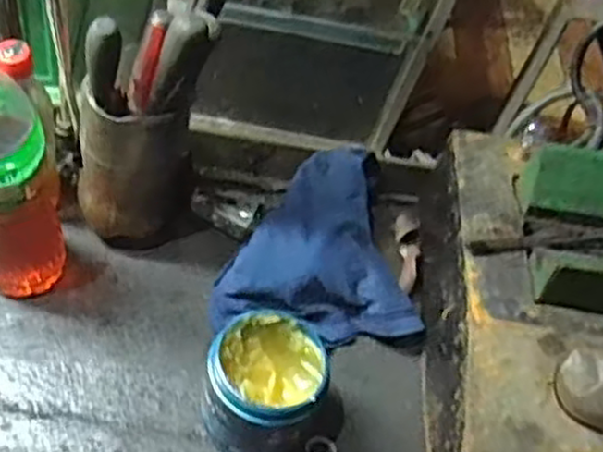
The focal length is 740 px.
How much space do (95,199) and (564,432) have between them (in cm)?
41.9

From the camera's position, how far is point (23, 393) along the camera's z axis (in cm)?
60.4

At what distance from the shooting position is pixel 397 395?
2.218ft

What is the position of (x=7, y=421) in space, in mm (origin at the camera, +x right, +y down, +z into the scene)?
(-246, 165, 587)

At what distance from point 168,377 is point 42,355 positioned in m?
0.114

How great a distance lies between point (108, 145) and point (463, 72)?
19.89 inches

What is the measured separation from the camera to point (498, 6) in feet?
3.443

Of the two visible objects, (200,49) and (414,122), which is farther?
(414,122)

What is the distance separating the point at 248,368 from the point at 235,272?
10.8 cm

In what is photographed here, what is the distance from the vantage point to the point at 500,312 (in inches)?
23.79

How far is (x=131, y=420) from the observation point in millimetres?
613

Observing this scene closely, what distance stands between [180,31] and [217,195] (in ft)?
0.845

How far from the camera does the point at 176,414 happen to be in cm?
62.4

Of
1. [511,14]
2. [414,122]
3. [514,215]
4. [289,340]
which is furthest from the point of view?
[511,14]

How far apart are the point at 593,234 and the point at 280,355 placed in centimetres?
28.2

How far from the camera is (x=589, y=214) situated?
67.6 centimetres

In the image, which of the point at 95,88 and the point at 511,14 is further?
the point at 511,14

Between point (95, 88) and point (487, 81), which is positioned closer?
point (95, 88)

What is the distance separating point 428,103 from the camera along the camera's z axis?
919 mm

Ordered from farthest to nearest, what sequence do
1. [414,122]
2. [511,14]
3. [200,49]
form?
[511,14] → [414,122] → [200,49]

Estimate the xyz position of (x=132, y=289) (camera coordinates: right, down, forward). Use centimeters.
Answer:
(-16.1, 6.0, 68.5)

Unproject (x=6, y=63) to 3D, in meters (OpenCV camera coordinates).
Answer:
(-0.237, -0.132, 0.569)

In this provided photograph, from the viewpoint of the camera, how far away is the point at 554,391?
58.8 cm
